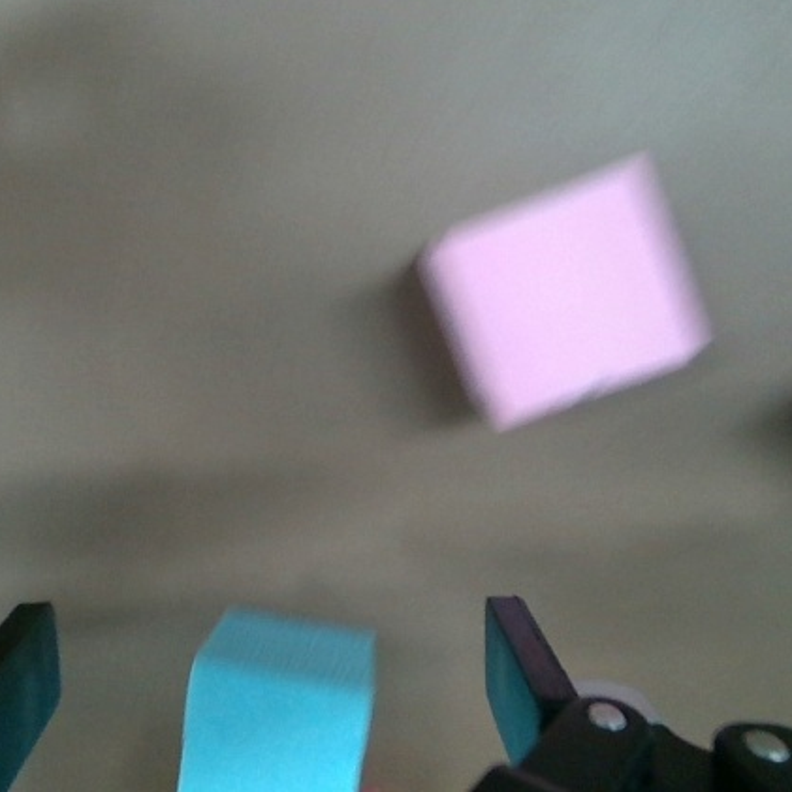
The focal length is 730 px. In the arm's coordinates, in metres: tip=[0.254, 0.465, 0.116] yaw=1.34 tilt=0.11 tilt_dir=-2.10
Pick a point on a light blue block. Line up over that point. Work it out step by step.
Light blue block: at (275, 702)
Where the gripper would land: (322, 470)
Offset right in the image ≈ -0.010 m
Offset up in the image ≈ -0.055 m
Image right, in the arm's axes = (cos(yaw), sin(yaw)) = (cos(1.34), sin(1.34)) = (0.229, 0.973)
Image up, in the arm's axes = (-sin(yaw), cos(yaw)) = (-0.973, 0.229)
Move = offset right × image right + offset up × image up = -0.010 × (0.229, 0.973) + (-0.055) × (-0.973, 0.229) = (0.051, -0.022) m
New position = tip + move = (0.254, 0.465) + (0.051, -0.022) = (0.305, 0.443) m
Distance to move = √(0.051² + (-0.022)²) = 0.056 m
Lined up to begin with (within 0.02 m)? 0.056 ≥ 0.02, so no
